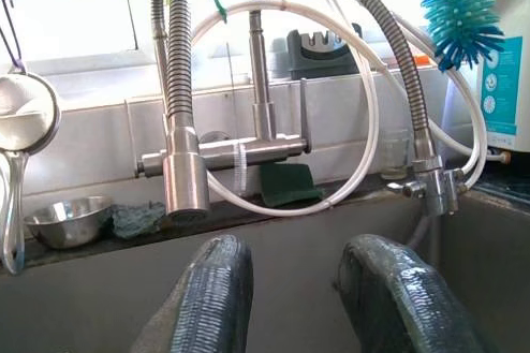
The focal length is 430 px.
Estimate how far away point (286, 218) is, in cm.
47.0
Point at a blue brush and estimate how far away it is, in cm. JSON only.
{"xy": [464, 31], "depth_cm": 37.0}
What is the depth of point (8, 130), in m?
0.409
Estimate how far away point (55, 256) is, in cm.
41.5
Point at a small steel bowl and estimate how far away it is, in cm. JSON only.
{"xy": [68, 224], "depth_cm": 40.8}
